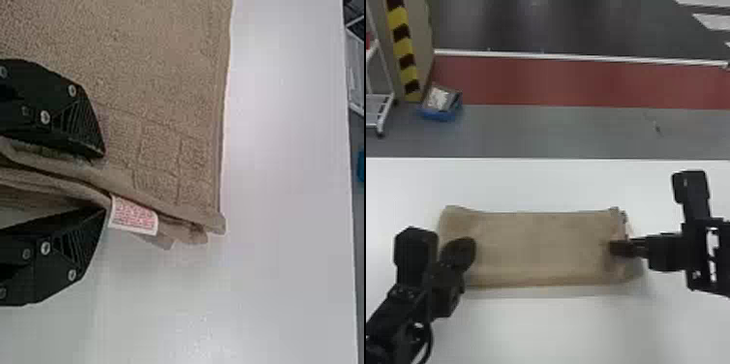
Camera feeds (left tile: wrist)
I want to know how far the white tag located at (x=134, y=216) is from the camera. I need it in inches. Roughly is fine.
8 in from the camera.
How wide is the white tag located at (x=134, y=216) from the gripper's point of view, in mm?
That'd be about 16 mm.
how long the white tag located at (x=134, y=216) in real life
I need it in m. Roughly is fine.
0.03 m.
